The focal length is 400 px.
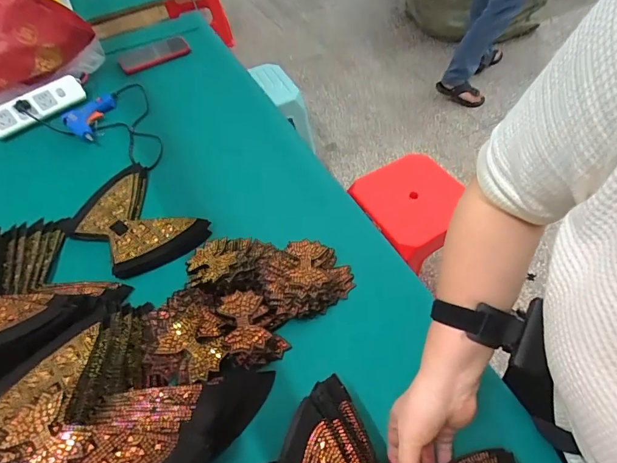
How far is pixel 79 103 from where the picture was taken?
0.858 meters

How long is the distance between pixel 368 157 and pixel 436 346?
1.389m

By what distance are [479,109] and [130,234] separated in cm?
166.2

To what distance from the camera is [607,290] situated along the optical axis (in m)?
0.214

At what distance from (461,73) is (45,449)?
185.0cm

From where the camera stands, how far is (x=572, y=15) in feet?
6.659

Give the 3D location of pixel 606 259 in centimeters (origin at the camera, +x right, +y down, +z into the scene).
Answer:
(16.8, 1.6, 21.9)

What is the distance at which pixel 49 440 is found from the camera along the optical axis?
15.13 inches

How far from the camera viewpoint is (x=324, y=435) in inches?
14.68

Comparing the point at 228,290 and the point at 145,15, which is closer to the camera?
the point at 228,290

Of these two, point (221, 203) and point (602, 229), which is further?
point (221, 203)

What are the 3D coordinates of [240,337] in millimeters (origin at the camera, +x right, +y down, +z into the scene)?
(-84, 132, 506)

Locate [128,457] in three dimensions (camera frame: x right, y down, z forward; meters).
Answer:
(-0.168, 0.210, 0.388)

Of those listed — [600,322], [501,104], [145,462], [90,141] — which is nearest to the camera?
[600,322]

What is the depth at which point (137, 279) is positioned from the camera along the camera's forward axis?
610 mm

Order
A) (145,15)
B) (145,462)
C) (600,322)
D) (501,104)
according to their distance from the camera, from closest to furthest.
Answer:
(600,322)
(145,462)
(145,15)
(501,104)

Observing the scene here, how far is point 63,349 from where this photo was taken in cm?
45.4

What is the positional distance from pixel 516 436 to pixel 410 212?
2.050 feet

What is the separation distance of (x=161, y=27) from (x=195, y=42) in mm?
141

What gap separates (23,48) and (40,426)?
695 millimetres

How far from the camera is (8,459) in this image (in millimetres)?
381

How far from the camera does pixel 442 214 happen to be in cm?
98.7

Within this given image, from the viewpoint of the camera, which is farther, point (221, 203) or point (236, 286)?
point (221, 203)
